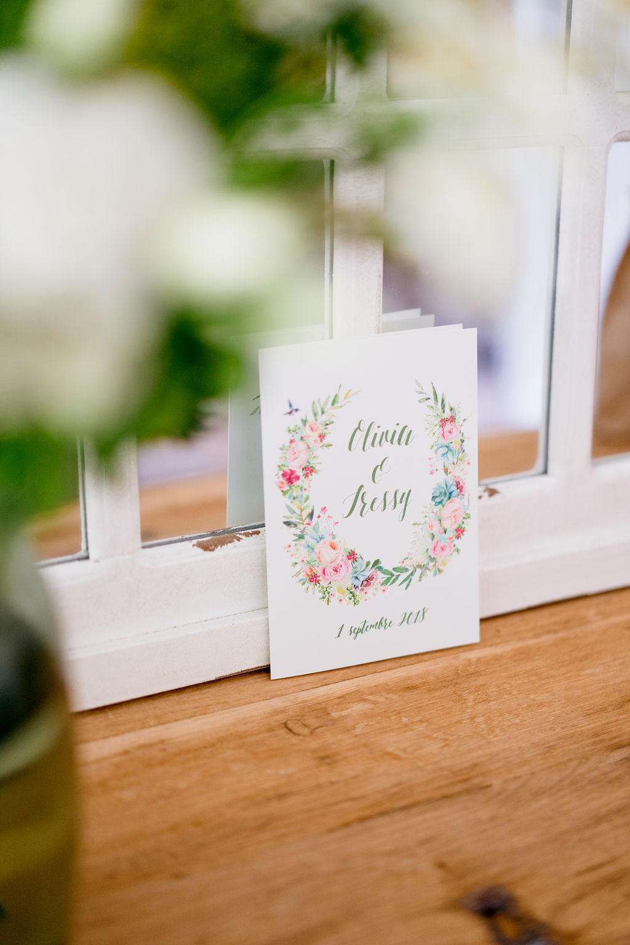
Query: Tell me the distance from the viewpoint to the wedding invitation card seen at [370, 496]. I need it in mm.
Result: Depth: 846 mm.
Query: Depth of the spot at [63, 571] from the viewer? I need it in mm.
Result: Roughly 810 mm.
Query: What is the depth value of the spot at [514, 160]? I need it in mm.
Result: 899 mm.
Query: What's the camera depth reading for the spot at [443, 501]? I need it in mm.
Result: Approximately 867 mm.
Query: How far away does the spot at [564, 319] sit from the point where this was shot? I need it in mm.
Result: 923 mm, roughly.
